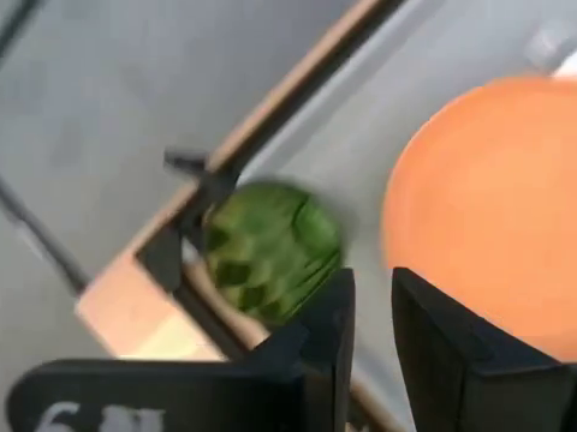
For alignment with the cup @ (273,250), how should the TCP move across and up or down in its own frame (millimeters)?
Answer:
Left 69 millimeters, down 98 millimeters.
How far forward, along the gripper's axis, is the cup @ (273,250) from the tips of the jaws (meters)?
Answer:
0.24 meters.
